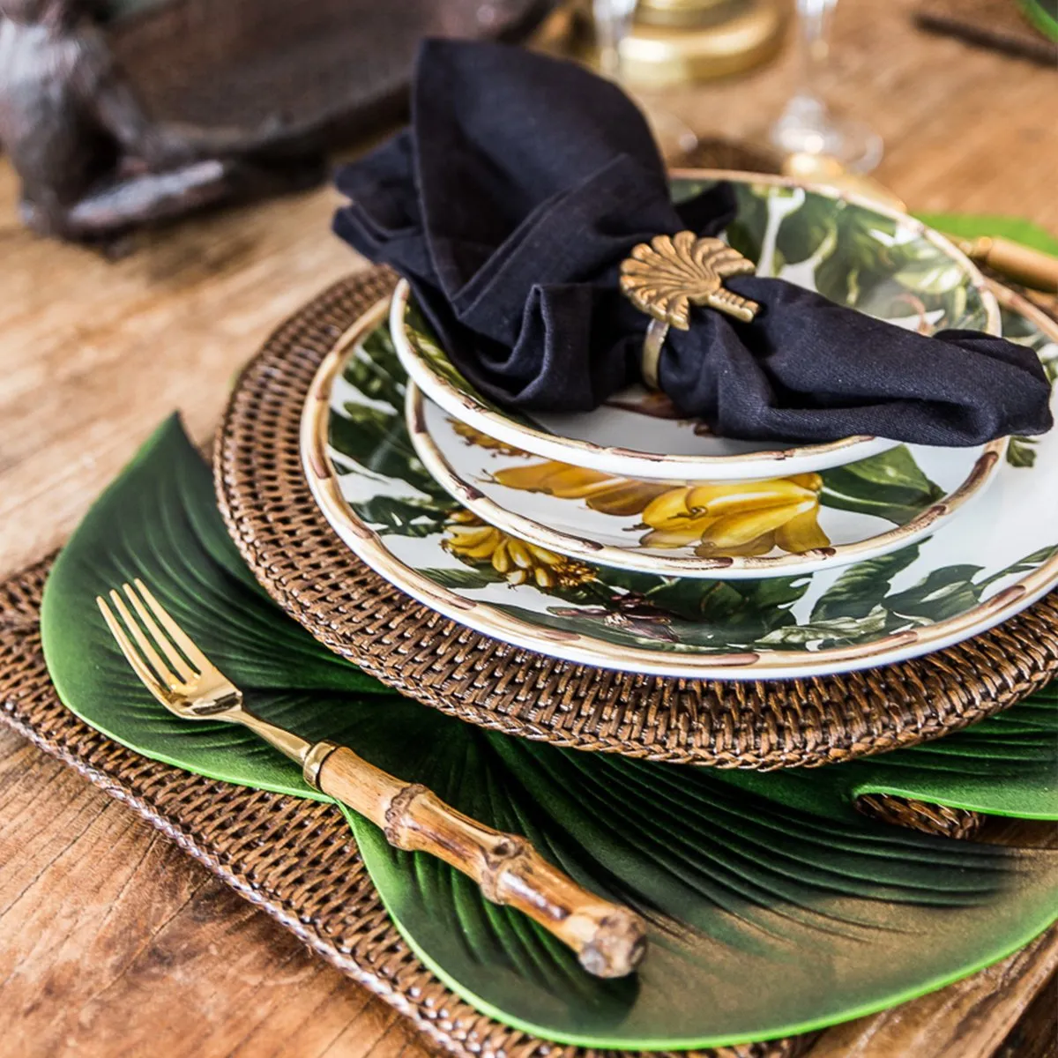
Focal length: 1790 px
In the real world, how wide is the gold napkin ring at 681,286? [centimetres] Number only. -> 4.5
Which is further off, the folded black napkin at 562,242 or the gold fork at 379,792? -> folded black napkin
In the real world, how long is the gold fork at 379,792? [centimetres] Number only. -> 18.7
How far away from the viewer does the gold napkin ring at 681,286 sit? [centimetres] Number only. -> 61.5
